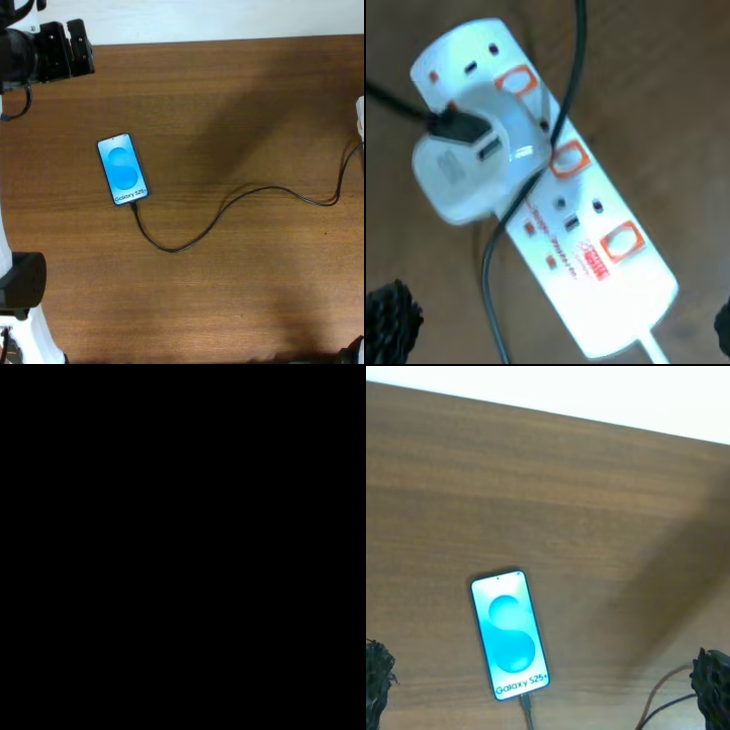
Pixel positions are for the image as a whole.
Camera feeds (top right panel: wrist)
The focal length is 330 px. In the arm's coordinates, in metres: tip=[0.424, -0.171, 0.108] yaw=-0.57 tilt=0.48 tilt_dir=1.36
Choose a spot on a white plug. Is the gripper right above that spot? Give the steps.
White plug: at (468, 167)
Where the gripper would land: (600, 246)
Offset right in the picture ≈ -0.062 m
Offset up in the picture ≈ 0.043 m
Picture right, in the arm's axes = (cos(yaw), sin(yaw)) = (cos(-0.57), sin(-0.57)) = (0.842, -0.540)
Picture up, in the arm's axes = (-sin(yaw), cos(yaw)) = (0.540, 0.842)
Move = offset right × picture right + offset up × picture up = -0.062 × (0.842, -0.540) + 0.043 × (0.540, 0.842) = (-0.029, 0.070) m
Target = tip + move = (0.424, -0.171) + (-0.029, 0.070) = (0.395, -0.101) m
Distance to move = √((-0.029)² + 0.070²) = 0.076 m
Lined up (within 0.02 m)? 0.076 ≥ 0.02, so no
